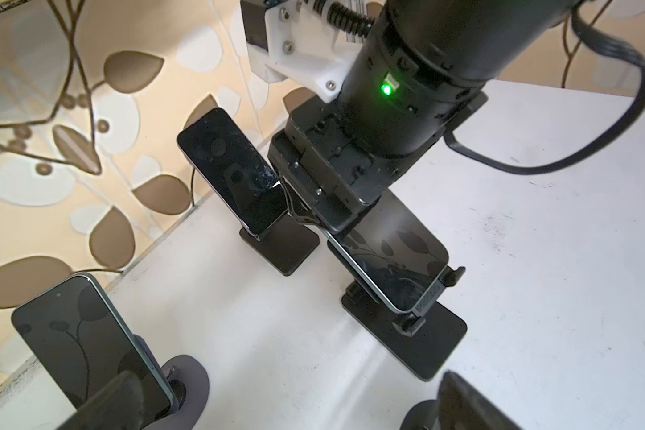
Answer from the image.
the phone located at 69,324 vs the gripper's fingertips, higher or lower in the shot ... higher
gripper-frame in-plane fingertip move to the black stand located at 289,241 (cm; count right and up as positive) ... (0.3, -12.8)
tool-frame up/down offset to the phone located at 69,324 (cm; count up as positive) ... -10.3
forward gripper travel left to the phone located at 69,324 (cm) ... 13.2
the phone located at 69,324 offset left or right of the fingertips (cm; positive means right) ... -18.8
